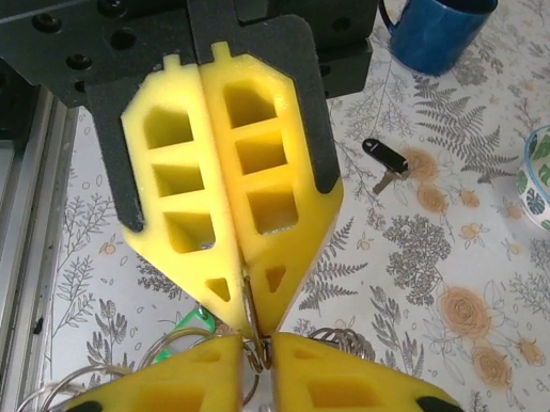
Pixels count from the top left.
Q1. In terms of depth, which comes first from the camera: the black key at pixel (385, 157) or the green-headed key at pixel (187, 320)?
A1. The green-headed key

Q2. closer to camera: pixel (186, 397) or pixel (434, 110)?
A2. Pixel (186, 397)

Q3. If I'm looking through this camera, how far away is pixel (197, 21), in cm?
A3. Roughly 8.9cm

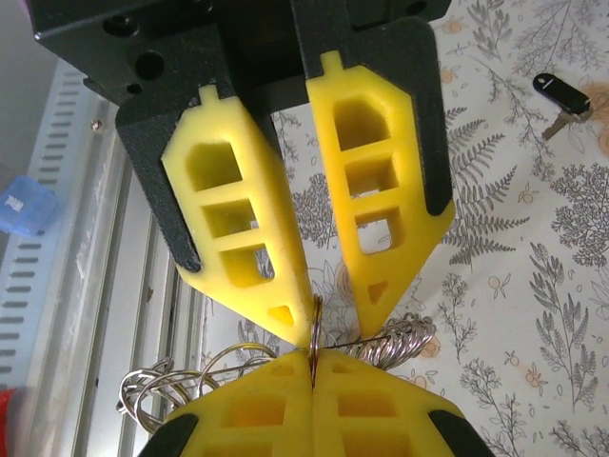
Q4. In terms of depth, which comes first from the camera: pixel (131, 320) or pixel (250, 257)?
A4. Pixel (250, 257)

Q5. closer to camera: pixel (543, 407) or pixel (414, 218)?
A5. Pixel (414, 218)

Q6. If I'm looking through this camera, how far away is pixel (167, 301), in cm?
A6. Roughly 26.6cm

